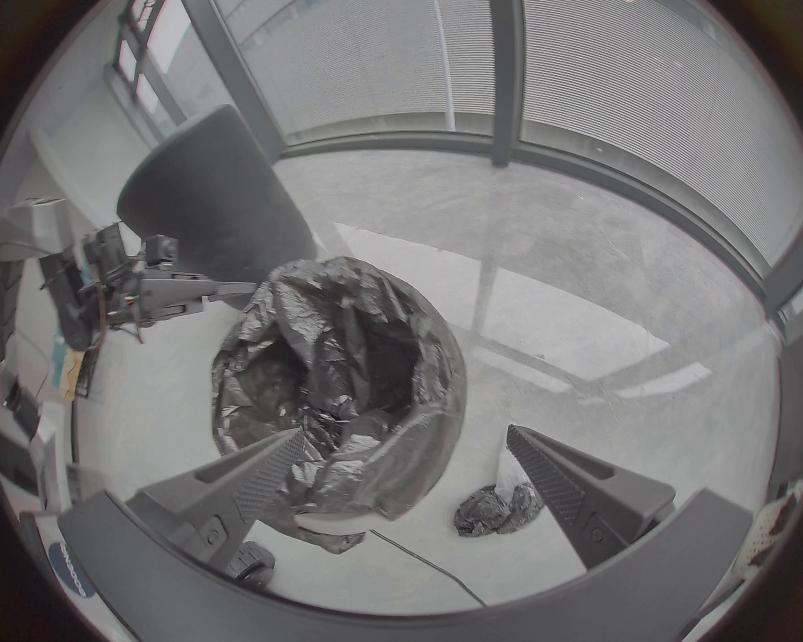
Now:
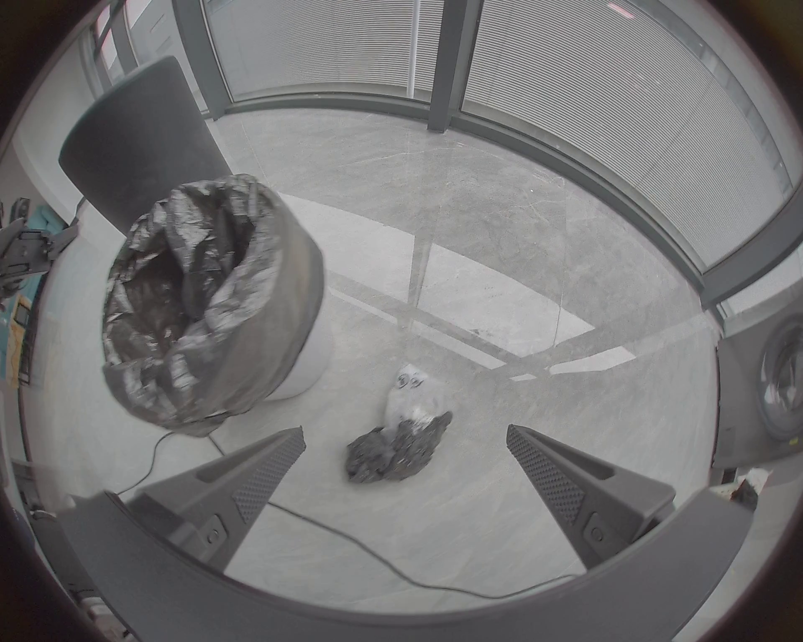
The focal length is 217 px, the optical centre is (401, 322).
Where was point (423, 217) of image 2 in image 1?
[511, 267]
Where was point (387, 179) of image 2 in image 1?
[468, 226]
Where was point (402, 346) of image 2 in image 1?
[507, 405]
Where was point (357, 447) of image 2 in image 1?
[475, 507]
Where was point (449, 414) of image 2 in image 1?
hidden
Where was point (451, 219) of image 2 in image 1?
[538, 266]
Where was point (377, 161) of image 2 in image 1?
[452, 205]
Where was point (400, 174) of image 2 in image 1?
[478, 219]
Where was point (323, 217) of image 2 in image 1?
[411, 271]
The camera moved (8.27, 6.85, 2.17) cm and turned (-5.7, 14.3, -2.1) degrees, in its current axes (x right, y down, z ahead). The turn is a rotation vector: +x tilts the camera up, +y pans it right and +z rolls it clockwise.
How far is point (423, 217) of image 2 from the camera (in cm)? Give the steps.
Match in image 1: (511, 267)
Lens distortion: too large to triangulate
Estimated depth: about 43.3 cm
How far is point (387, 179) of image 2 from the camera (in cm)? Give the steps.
Match in image 1: (468, 226)
Lens distortion: too large to triangulate
Estimated depth: about 47.7 cm
